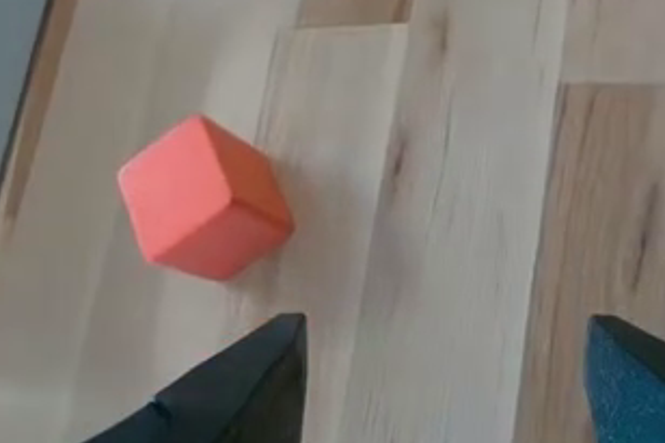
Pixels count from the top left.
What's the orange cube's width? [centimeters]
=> 4.3
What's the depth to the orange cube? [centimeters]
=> 17.6
